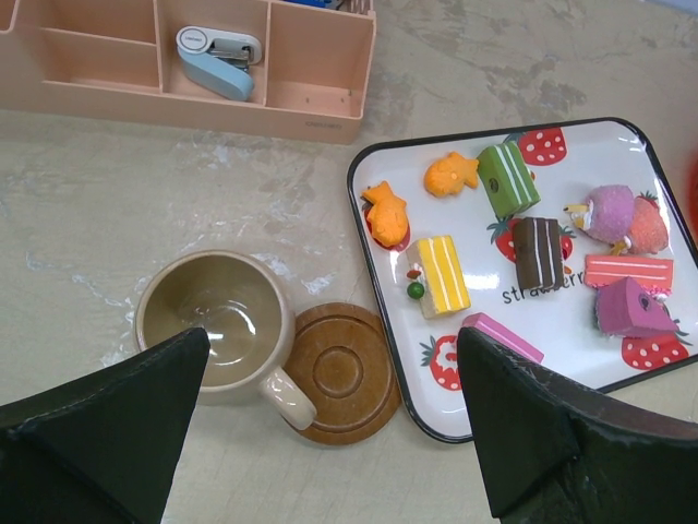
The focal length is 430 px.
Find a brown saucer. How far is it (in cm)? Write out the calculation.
Location: (340, 365)
Opposite edges: (326, 304), (355, 441)
Apparent span = √((355 − 326)² + (441 − 304)²) = 140 px
Real span ≈ 10.8 cm
Depth = focal length × real span ÷ apparent span = 430 × 10.8 ÷ 140 = 33.2 cm
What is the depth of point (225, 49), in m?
0.346
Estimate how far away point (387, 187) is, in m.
0.384
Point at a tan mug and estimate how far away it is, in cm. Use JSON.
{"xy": [224, 292], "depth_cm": 31.0}
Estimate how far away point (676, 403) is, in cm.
40.6
